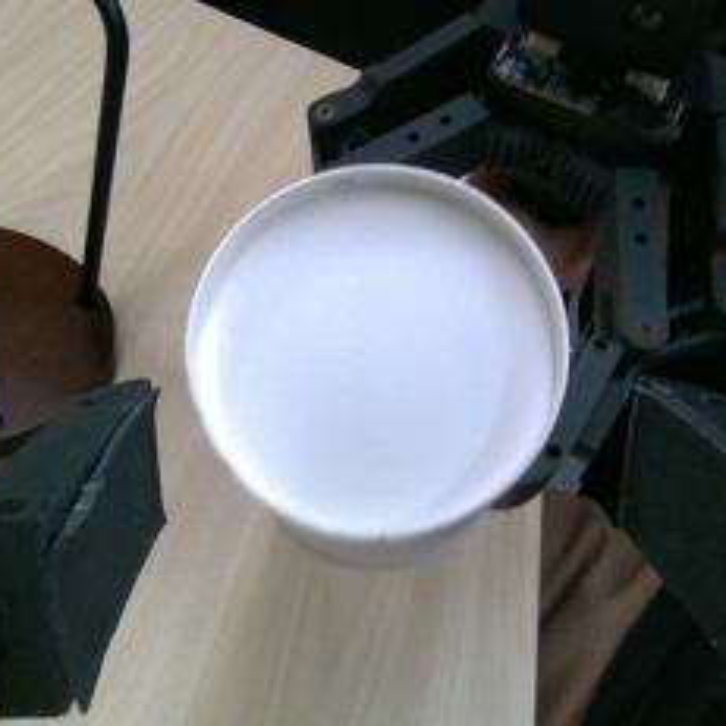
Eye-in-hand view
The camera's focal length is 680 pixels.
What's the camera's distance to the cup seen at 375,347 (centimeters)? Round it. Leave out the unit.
10
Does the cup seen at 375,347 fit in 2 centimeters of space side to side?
Nope
